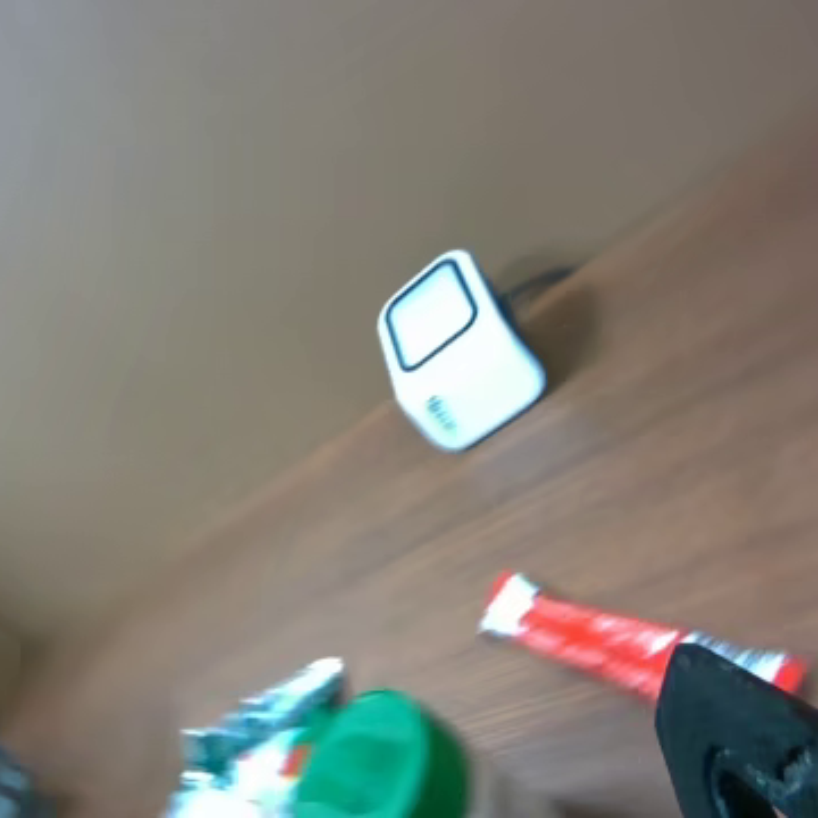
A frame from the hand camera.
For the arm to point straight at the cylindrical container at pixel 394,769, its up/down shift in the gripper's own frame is 5.2 inches down.
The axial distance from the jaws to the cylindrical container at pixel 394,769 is 3.7 inches.
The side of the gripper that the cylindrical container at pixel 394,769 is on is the right.
